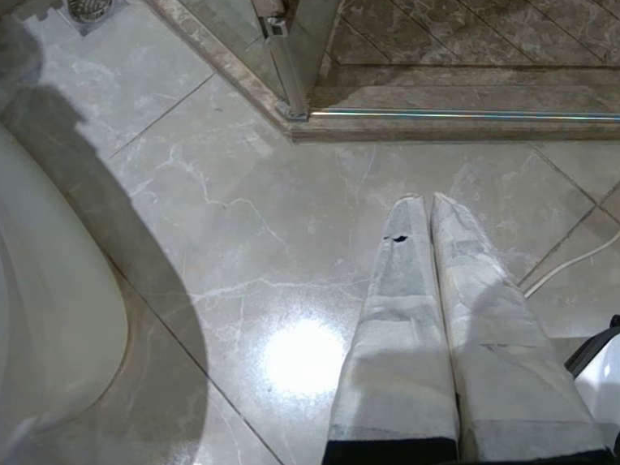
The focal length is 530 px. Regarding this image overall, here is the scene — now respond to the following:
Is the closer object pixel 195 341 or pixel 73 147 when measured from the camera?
pixel 195 341

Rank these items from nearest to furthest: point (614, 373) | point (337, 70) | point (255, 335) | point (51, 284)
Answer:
1. point (614, 373)
2. point (51, 284)
3. point (255, 335)
4. point (337, 70)

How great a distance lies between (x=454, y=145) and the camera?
0.859 meters

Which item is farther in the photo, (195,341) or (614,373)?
(195,341)

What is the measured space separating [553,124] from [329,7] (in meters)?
0.440

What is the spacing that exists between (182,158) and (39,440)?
478 mm

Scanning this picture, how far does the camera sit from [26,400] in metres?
0.596

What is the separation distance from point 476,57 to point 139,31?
2.023 feet

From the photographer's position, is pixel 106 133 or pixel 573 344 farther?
pixel 106 133

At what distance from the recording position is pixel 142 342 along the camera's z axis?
2.774ft

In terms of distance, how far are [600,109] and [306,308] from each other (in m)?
0.567

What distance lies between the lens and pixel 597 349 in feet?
1.647

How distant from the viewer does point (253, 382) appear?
0.800 meters

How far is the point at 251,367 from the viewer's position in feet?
2.650

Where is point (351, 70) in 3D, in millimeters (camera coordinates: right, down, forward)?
(74, -279, 909)

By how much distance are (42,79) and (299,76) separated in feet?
1.735

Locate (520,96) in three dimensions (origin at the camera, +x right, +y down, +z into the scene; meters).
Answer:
(0.347, -0.224, 0.834)

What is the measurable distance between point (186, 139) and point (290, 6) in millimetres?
384

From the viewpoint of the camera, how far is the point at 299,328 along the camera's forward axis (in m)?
0.814

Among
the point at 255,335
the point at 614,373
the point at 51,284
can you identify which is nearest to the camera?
the point at 614,373

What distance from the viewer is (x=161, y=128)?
95.2 centimetres

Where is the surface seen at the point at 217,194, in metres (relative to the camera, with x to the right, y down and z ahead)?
(-0.149, -0.063, 0.900)

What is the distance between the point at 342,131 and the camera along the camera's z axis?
2.827 feet
